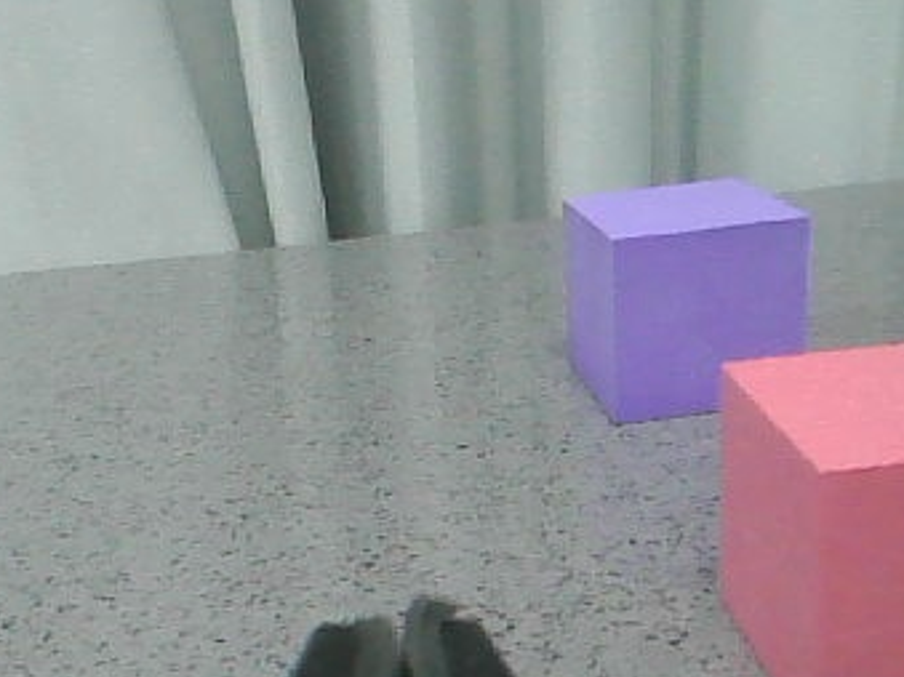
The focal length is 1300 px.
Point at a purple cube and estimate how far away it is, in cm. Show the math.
Position in the image: (686, 270)
Edge pixels: (569, 313), (807, 284)
Apparent size = √((807 − 569)² + (313 − 284)²) = 240 px
Physical size ≈ 7.8 cm
Depth = focal length × physical size / apparent size = 1300 × 7.8 / 240 = 42.2 cm
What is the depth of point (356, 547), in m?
0.34
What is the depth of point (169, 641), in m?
0.31
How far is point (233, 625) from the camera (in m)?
0.31
